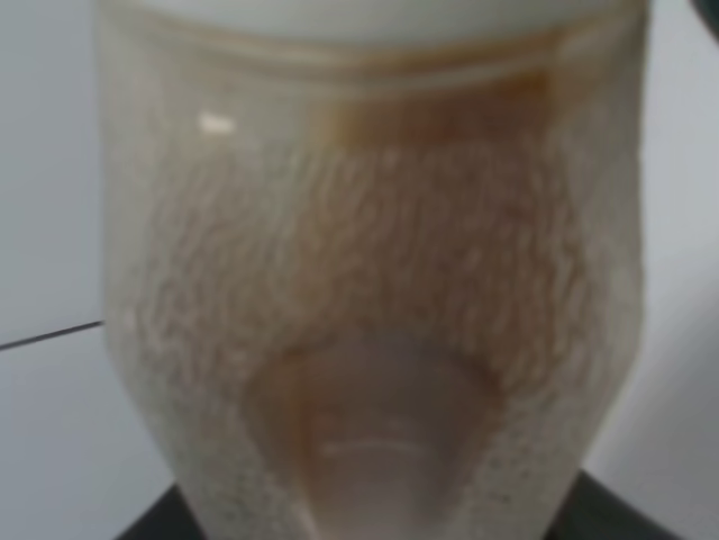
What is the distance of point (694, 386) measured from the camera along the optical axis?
0.201 m

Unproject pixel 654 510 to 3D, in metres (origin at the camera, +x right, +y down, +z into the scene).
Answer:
(0.099, 0.082, 0.231)

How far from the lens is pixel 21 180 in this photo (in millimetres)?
367

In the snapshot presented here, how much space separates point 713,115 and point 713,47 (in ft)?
0.054

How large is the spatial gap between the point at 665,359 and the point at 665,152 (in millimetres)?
63

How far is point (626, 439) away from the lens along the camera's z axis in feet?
0.778

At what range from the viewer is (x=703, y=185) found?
18.2cm

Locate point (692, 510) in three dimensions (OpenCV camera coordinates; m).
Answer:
(0.103, 0.075, 0.213)

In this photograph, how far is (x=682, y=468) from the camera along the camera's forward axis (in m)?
0.214

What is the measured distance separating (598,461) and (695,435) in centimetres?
5.5

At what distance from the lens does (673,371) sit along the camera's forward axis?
208 mm

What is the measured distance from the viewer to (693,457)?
20.8 centimetres

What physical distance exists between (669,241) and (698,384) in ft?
0.139

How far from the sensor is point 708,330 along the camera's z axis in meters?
0.192

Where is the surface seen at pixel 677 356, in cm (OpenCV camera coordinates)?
(9.5, 2.7, 20.5)

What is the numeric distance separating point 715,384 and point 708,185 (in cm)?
5.6

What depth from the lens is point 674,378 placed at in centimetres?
20.9
